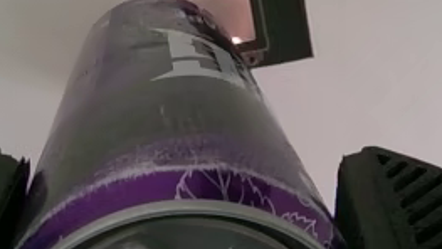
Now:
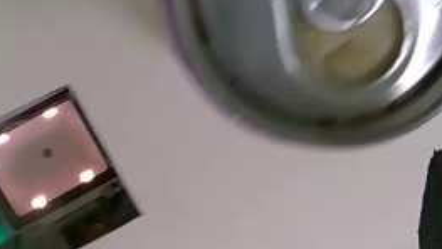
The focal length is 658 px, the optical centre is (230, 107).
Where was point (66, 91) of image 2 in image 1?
out of view
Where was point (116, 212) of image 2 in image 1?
[290, 47]
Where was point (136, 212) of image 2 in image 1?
[310, 54]
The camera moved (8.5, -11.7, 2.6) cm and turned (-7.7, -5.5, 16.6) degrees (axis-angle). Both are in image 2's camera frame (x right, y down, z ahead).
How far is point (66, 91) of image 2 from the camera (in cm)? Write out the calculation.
In image 1: out of view, so can't triangulate
Depth ~ 24.9 cm
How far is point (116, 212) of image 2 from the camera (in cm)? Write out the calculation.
In image 1: (290, 47)
Lens distortion: small
Corrected for the turn = (290, 47) rotated by (7.7, 5.5, -16.6) degrees = (322, -69)
Shift in y = -69 - 212 = -281 px
Pixels from centre = -69 - 107 = -176 px
Depth = (focal length * move down - pixels from centre * move ahead) / shift = (658 * (-11.7) - (-176) * 2.6) / (-281) = (-7698.6 - (-457.6)) / (-281) = -7241 / (-281) = 25.8 cm
